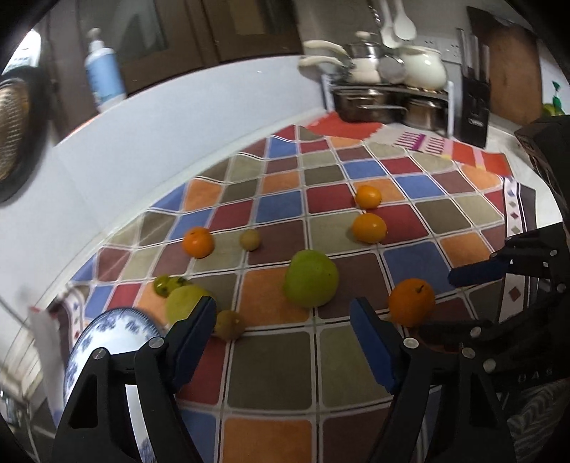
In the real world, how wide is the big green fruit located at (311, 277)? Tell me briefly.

My estimate is 1.8in.

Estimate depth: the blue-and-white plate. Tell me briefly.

I'd estimate 7.9in.

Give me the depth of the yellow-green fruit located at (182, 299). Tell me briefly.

Roughly 6.8in from the viewpoint.

